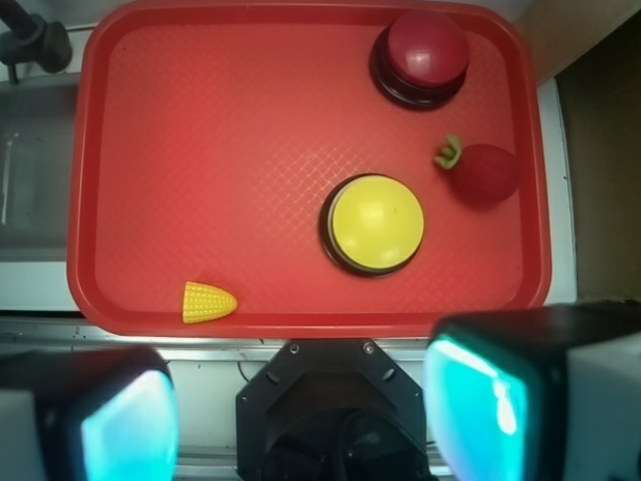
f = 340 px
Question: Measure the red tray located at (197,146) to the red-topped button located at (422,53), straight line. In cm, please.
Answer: approx 20.0 centimeters

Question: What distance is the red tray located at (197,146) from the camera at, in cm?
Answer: Somewhere near 28.9 centimeters.

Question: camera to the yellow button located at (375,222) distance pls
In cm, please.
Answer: It's 25.8 centimeters away.

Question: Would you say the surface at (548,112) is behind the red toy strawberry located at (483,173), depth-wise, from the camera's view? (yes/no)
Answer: yes

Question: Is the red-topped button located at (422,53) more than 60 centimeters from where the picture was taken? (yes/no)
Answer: no

